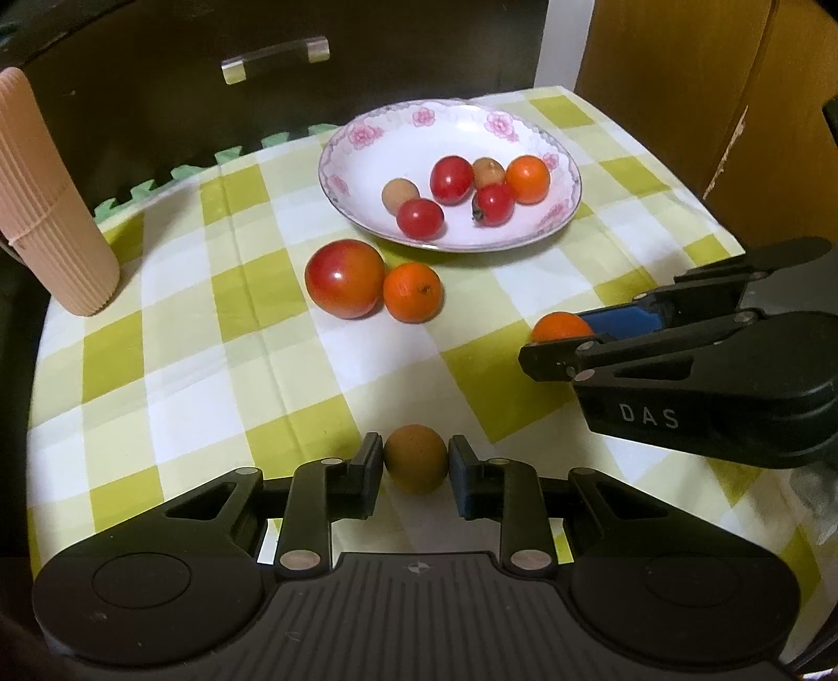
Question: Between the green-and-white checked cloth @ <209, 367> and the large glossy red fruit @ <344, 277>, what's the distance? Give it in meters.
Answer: I get 0.095 meters.

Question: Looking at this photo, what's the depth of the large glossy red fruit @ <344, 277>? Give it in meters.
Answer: That's 0.195 meters.

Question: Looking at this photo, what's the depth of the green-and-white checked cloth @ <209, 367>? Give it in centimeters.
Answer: It's roughly 20.2 centimeters from the lens.

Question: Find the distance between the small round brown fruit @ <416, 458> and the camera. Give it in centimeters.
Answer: The camera is 14.4 centimeters from the small round brown fruit @ <416, 458>.

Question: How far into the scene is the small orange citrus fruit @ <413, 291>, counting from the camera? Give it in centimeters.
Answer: Close to 20.3 centimeters.

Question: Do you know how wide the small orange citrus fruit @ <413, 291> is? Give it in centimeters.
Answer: The small orange citrus fruit @ <413, 291>: about 3.3 centimeters.

